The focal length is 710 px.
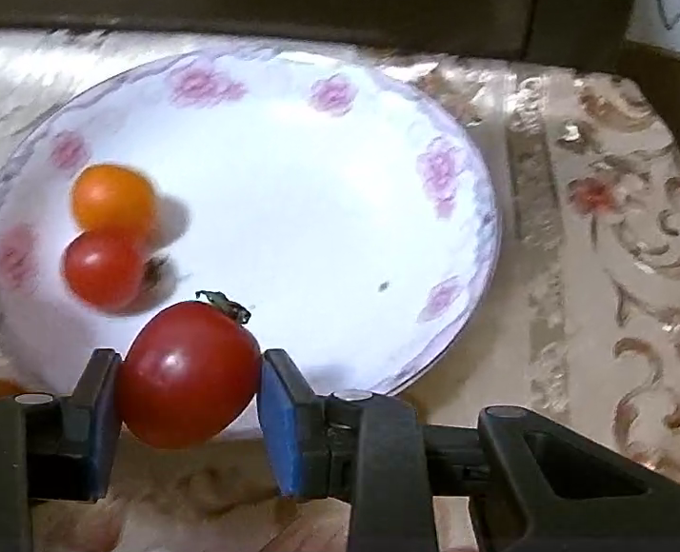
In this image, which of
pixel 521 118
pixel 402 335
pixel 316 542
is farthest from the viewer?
pixel 521 118

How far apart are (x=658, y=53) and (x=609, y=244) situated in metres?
0.532

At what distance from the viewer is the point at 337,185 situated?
270 millimetres

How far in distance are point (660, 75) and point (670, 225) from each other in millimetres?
520

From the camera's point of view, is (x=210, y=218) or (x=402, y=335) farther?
(x=210, y=218)

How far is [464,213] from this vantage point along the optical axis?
23.8 centimetres

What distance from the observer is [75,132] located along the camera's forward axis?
0.859 feet

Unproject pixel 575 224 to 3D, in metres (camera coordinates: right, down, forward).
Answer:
(0.095, -0.018, 0.271)

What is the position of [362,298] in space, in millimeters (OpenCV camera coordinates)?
(8, 8, 239)

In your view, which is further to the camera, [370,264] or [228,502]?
[370,264]

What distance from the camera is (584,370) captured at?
0.758 feet

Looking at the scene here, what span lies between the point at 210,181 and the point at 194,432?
15.7cm

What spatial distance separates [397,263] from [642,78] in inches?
23.53

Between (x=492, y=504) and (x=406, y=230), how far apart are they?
6.90 inches

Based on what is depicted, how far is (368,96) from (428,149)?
3.7cm

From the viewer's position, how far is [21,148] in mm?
244

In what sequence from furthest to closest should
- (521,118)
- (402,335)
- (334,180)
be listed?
(521,118), (334,180), (402,335)

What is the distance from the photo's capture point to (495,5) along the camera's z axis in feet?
0.970

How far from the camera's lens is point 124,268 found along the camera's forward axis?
0.220 meters

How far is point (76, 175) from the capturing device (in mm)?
260

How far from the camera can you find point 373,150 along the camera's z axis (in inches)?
10.76

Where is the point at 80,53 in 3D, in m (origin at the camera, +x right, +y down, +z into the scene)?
(-0.126, -0.110, 0.320)
